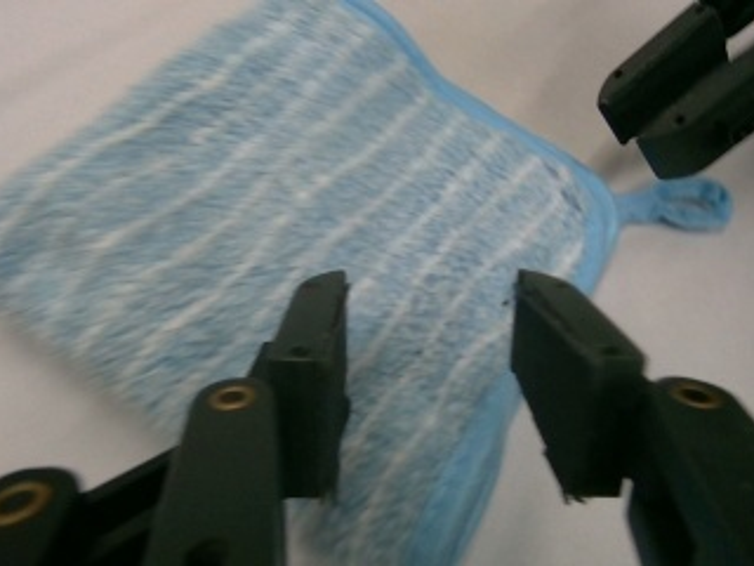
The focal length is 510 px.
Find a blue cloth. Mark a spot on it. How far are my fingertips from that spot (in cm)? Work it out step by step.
Where the fingertips would meet: pixel (421, 317), depth ≈ 11.4 cm
Blue cloth: pixel (295, 159), depth ≈ 17.2 cm
Ahead = object depth - fingertip depth = 17.2 - 11.4 = 5.8 cm
Right of the fingertips ≈ -3.7 cm
Down from the fingertips ≈ -4.9 cm
Total distance = √(ahead² + right² + down²) = √(5.8² + (-3.7)² + (-4.9)²) = 8.4 cm
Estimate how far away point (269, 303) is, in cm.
14.5
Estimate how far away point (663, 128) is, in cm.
14.4
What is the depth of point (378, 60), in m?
0.194
